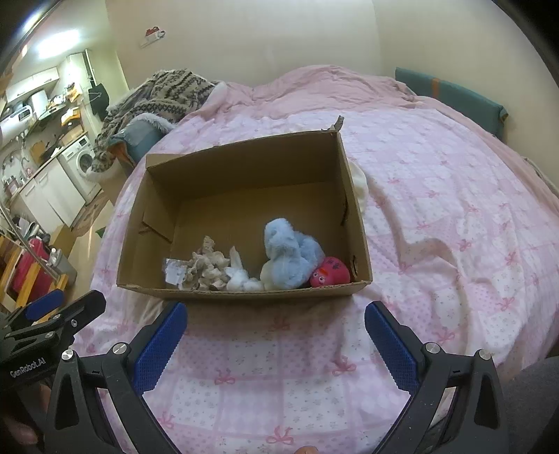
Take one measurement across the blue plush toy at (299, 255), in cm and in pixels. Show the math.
Real span ≈ 6.4 cm
Opposite edges: (266, 253), (324, 258)
Span in the image = √((324 − 266)² + (258 − 253)²) = 58 px
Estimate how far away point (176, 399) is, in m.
0.179
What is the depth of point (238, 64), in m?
1.176
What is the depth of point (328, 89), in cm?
102.7
